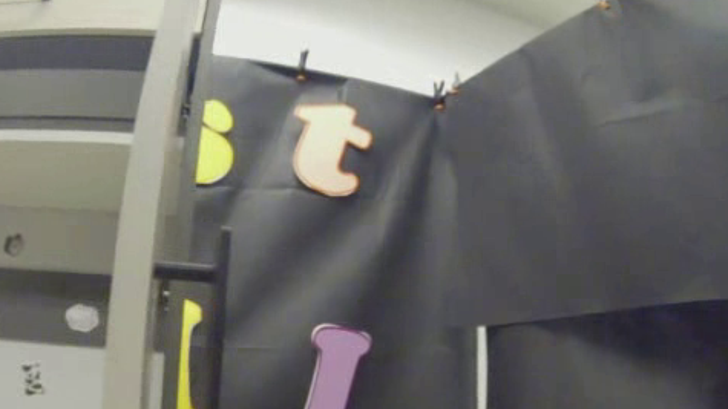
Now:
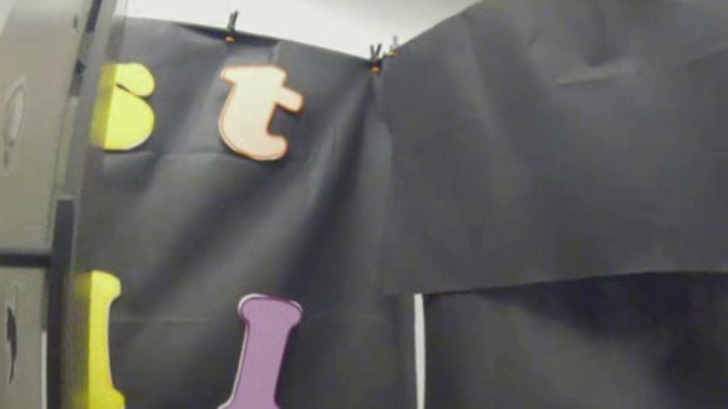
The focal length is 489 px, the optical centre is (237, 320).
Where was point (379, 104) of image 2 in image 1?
[443, 142]
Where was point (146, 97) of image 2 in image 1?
[225, 133]
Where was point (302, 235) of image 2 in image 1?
[372, 268]
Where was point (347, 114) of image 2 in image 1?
[413, 151]
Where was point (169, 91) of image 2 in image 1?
[246, 127]
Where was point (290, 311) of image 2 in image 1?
[360, 341]
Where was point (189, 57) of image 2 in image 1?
[263, 94]
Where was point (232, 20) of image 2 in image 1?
[303, 58]
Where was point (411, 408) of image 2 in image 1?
out of view
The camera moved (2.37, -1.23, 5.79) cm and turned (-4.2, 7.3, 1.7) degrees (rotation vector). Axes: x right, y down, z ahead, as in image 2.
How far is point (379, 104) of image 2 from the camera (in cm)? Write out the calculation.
Match in image 1: (443, 142)
Lens distortion: too large to triangulate
Depth ≈ 108.5 cm
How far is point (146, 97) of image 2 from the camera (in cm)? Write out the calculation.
Match in image 1: (225, 133)
Lens distortion: too large to triangulate
Depth ≈ 93.8 cm
